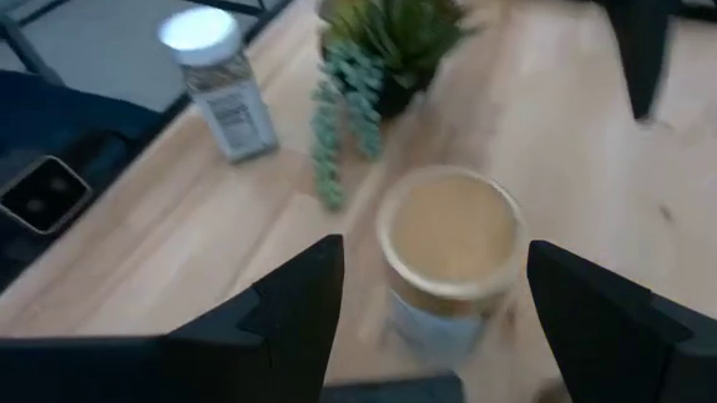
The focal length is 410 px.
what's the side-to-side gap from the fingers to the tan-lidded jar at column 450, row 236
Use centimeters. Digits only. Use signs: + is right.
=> 0.9
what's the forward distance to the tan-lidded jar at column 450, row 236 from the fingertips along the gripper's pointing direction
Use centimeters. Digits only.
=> 4.6
